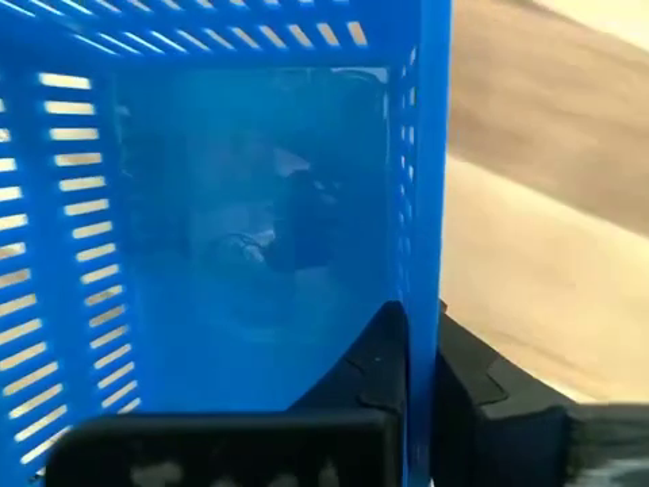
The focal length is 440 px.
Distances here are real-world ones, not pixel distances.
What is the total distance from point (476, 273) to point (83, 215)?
0.440 feet

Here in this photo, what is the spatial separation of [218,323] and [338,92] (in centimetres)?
9.7

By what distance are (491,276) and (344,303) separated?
5.4 cm

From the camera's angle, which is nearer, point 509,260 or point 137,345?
point 509,260

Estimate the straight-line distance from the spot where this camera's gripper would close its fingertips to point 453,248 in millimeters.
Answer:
35

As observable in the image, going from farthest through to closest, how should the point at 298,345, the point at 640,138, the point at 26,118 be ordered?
1. the point at 298,345
2. the point at 26,118
3. the point at 640,138

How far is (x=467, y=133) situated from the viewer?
122mm

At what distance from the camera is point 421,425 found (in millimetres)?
76

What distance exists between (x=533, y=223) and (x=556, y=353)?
0.144 ft

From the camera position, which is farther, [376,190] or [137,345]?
[137,345]

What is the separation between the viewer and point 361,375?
0.220 ft

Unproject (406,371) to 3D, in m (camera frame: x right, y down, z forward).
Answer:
(0.014, 0.021, 0.071)

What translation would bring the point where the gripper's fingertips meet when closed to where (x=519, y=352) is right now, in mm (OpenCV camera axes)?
(42, 16, 28)

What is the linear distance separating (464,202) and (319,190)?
51 mm

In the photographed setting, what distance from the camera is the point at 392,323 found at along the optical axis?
8.9 cm

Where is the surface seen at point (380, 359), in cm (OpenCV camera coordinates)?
(1.0, 1.9, 7.3)

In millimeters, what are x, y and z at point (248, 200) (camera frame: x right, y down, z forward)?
(-27, -15, 160)

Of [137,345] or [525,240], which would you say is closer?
[525,240]

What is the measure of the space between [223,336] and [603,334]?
134 mm

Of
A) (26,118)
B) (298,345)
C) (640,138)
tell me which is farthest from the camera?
(298,345)

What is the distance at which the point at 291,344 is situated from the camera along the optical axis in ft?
0.555

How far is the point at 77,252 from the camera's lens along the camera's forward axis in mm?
158

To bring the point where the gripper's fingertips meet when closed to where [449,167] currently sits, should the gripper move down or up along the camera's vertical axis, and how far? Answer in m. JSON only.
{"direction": "up", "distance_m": 0.041}

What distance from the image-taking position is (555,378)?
13.6cm

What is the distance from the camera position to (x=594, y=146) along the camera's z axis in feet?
0.379

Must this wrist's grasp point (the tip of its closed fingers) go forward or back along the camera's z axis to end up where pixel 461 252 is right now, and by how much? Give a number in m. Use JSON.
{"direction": "forward", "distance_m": 0.024}

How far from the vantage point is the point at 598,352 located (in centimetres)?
13.0
